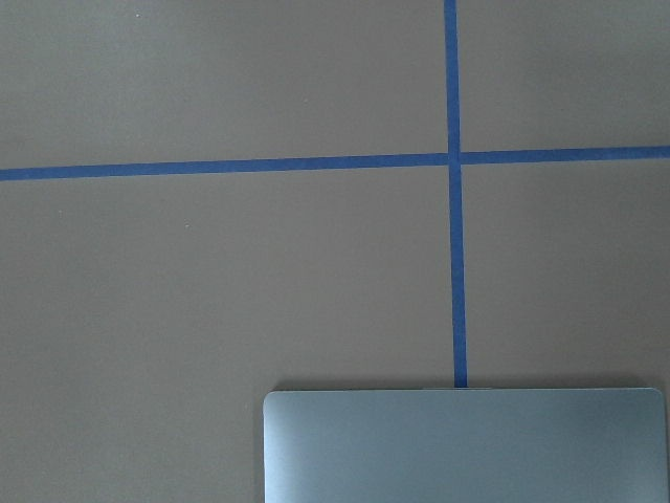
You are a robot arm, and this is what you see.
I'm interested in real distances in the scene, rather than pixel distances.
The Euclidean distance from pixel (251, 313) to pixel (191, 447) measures 119 mm.
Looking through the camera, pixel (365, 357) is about 388 mm away.
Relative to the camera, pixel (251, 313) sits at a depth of 396 mm.
